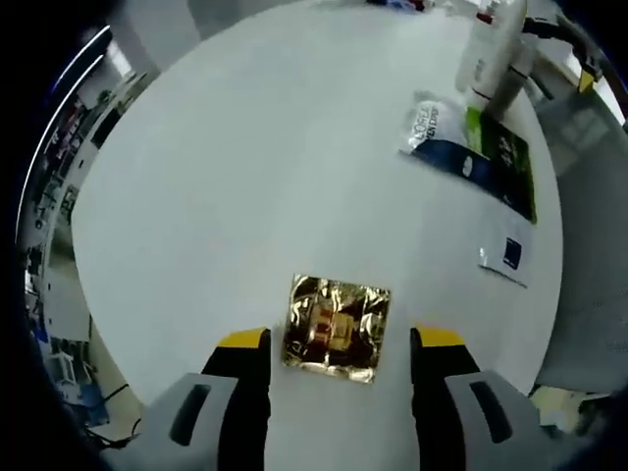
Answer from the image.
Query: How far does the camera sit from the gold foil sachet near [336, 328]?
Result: The camera is 12.6cm from the gold foil sachet near [336, 328].
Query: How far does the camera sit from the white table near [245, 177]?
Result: The camera is 16.3cm from the white table near [245, 177].
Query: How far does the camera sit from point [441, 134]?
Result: The camera is 15.9cm from point [441, 134].
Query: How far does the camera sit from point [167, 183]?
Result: The camera is 17.4cm from point [167, 183].
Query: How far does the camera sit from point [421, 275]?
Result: The camera is 13.1cm from point [421, 275].
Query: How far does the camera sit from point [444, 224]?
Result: The camera is 13.9cm from point [444, 224].
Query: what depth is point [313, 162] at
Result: Its depth is about 16.0cm.
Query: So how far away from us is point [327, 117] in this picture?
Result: Maybe 17.5cm.
